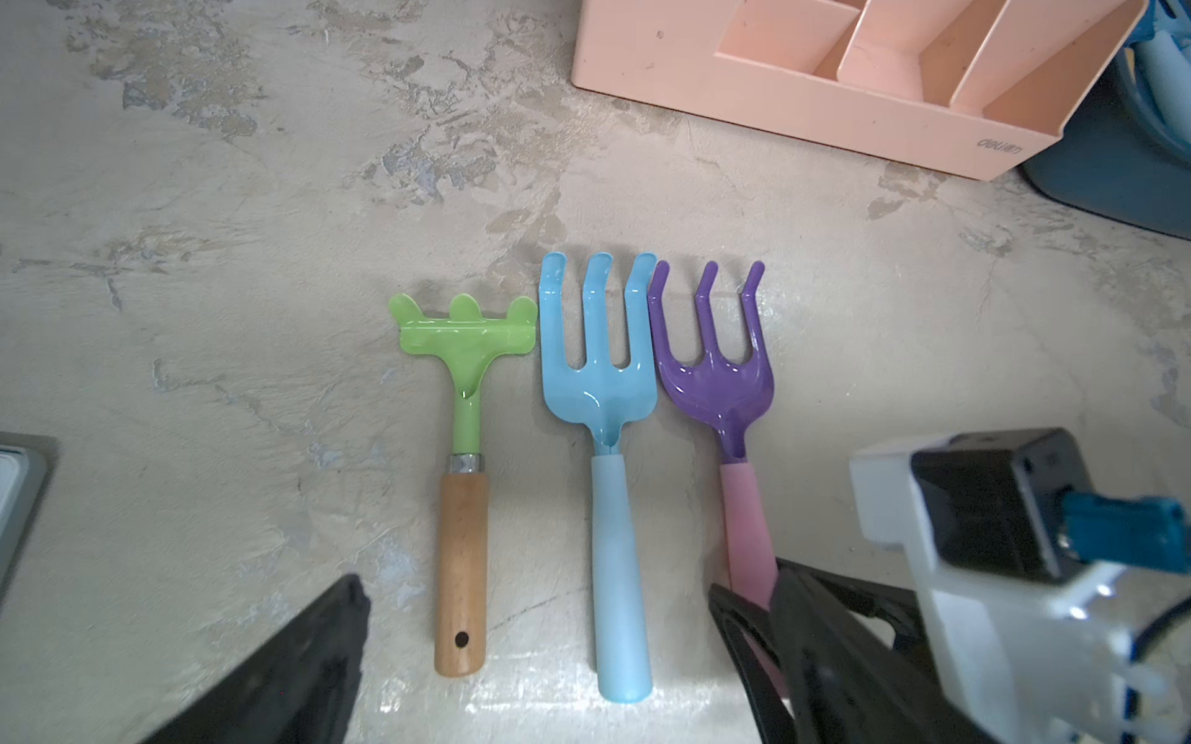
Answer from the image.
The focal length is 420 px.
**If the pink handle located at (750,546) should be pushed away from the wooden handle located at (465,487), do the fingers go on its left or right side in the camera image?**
left

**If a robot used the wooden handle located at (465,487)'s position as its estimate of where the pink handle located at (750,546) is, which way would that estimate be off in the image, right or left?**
left

